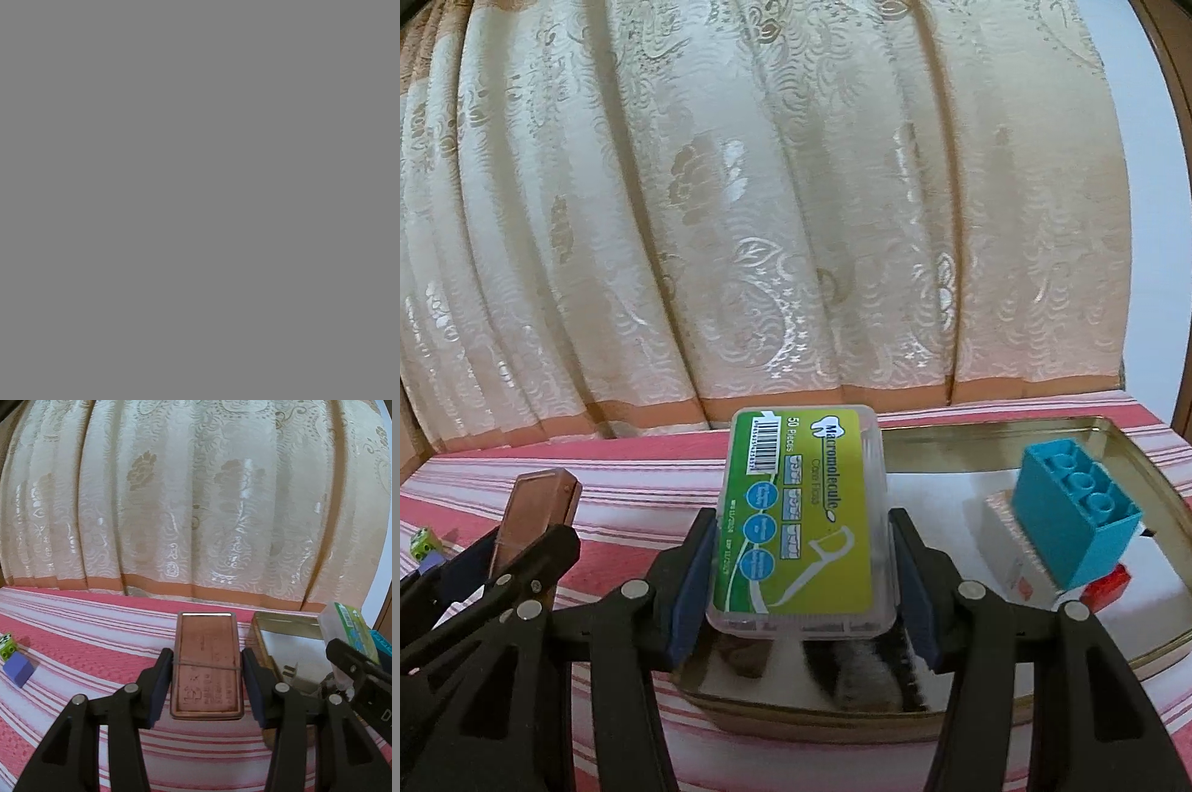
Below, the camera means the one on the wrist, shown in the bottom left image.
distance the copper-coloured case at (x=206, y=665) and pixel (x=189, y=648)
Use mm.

16 mm.

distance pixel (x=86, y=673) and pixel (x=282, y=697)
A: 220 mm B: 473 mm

A

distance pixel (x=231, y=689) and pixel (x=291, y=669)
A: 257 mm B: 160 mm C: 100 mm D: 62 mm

B

